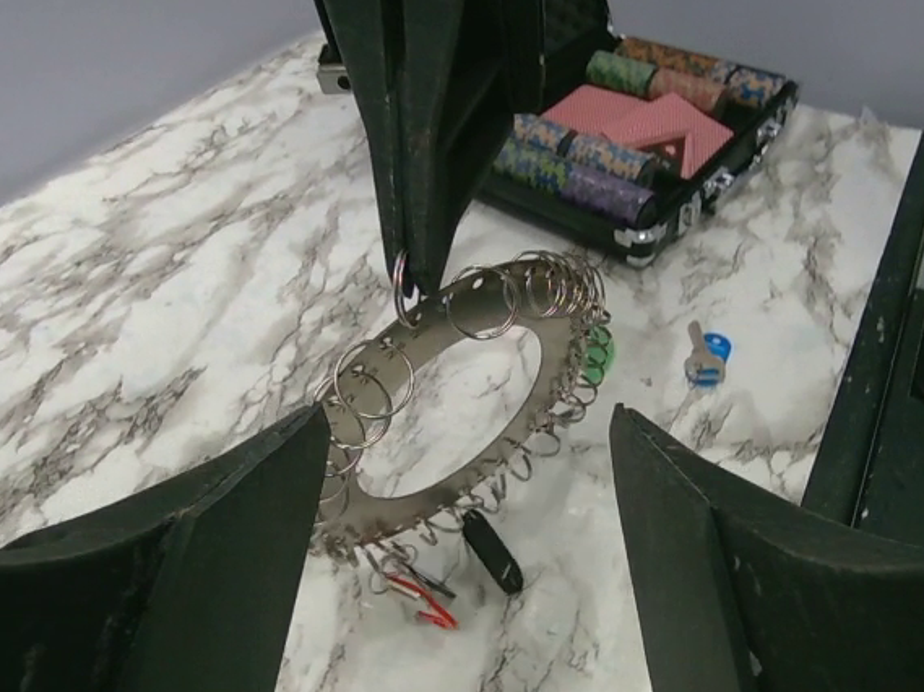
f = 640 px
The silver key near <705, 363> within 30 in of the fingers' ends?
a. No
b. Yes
b. Yes
